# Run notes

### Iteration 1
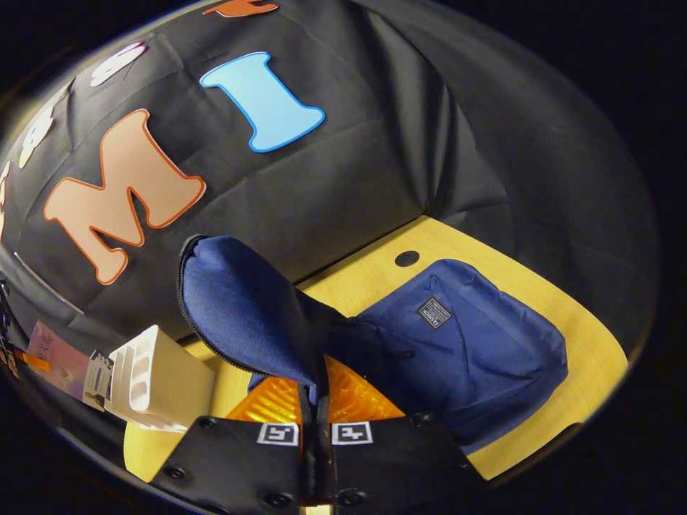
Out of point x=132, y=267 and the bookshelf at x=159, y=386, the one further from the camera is point x=132, y=267.

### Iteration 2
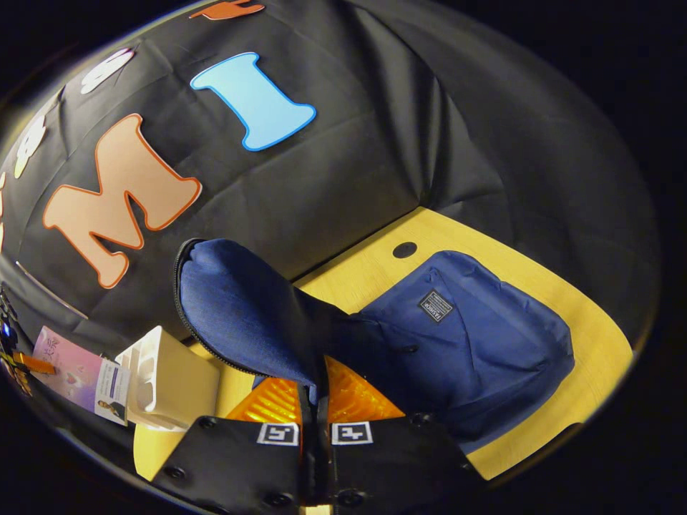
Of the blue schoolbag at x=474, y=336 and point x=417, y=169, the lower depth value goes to the blue schoolbag at x=474, y=336.
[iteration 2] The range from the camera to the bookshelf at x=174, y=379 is 29 centimetres.
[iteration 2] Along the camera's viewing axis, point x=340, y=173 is 46 centimetres out.
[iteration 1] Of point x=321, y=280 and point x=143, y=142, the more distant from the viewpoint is point x=321, y=280.
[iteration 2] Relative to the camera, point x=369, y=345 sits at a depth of 25 centimetres.
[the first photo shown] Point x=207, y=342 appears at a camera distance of 9 centimetres.
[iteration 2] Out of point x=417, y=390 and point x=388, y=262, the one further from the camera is point x=388, y=262.
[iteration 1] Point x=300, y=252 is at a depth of 51 centimetres.
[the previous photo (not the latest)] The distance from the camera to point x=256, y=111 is 34 centimetres.
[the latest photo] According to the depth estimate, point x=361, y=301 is 43 centimetres from the camera.
